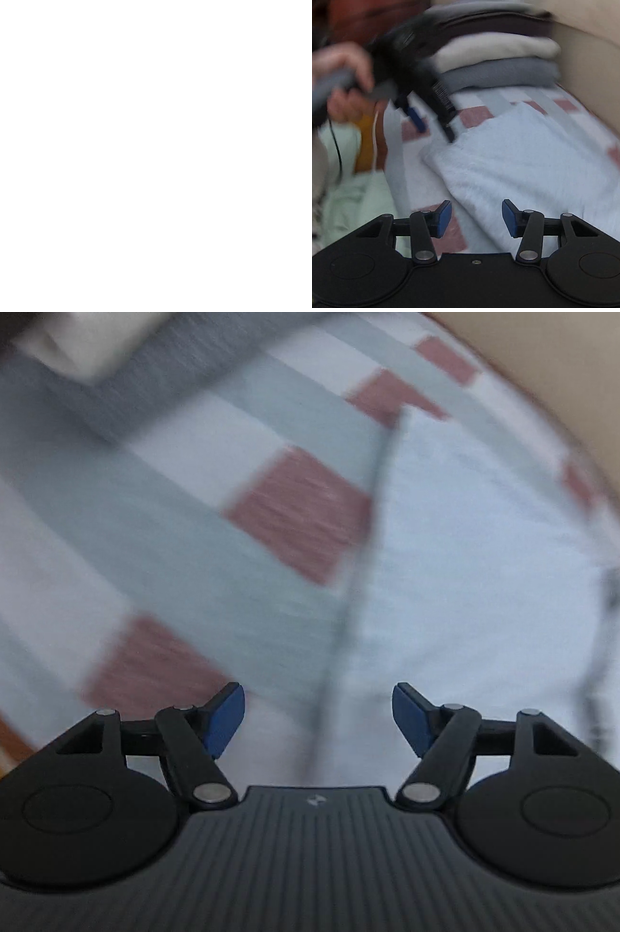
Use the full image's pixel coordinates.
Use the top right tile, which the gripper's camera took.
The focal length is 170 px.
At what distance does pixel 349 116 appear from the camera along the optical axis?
0.152 metres

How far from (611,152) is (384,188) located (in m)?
0.442

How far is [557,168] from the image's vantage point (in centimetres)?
26.2

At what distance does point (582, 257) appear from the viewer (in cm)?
4.5

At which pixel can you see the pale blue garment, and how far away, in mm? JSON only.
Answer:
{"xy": [526, 165], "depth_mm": 265}

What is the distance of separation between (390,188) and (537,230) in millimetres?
214

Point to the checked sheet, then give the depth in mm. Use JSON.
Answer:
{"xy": [476, 113], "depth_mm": 362}

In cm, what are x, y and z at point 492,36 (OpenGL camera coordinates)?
(5.5, 26.9, -33.2)

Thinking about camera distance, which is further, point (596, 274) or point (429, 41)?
point (429, 41)

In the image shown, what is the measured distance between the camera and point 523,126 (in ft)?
1.103

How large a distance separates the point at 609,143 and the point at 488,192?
332 millimetres

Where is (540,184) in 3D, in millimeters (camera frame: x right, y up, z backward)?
(109, -44, -240)

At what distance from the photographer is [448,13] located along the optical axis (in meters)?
0.301

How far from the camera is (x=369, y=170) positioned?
0.829 ft

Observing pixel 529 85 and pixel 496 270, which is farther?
pixel 529 85

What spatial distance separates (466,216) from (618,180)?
295 millimetres

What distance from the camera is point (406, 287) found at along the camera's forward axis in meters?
0.039

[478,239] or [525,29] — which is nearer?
[478,239]

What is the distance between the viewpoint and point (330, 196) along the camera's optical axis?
0.207 m
